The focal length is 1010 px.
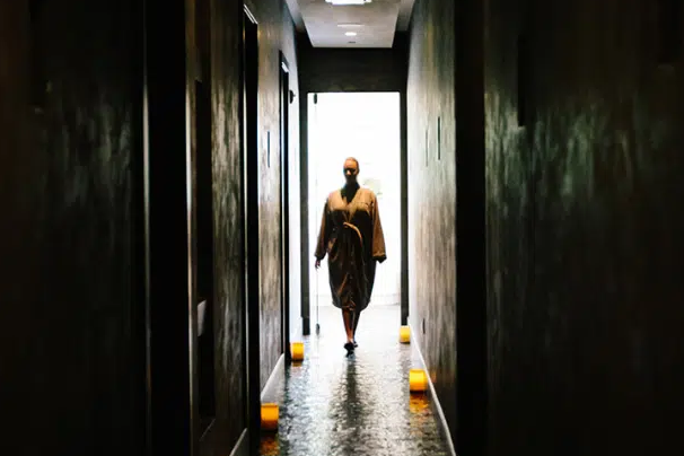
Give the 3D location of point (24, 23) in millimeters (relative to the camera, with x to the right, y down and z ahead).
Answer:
(-563, -363, 1784)

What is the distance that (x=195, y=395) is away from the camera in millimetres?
3642

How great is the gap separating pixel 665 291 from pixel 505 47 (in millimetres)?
1664

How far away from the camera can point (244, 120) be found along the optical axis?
5.01m

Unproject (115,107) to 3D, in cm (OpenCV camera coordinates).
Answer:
(-57, -30, 254)

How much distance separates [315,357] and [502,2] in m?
5.80

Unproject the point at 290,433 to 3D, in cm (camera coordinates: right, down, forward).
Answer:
(-29, 117, 572)

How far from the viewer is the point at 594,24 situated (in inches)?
71.3

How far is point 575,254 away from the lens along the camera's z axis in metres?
2.00

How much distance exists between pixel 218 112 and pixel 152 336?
114cm

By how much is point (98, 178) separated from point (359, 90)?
27.7ft

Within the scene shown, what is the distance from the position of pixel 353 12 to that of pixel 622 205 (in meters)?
7.11

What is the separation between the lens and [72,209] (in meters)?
2.14

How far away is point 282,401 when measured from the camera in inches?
260

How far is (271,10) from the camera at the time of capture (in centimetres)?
692

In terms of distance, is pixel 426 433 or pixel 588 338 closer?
pixel 588 338

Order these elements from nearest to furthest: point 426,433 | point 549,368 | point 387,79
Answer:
point 549,368
point 426,433
point 387,79

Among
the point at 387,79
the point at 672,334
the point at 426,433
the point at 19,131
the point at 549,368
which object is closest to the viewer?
the point at 672,334

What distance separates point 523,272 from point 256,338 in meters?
3.11

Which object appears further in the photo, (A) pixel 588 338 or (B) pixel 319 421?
(B) pixel 319 421

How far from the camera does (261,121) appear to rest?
19.8ft

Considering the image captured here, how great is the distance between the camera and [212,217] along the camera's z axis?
4040 mm
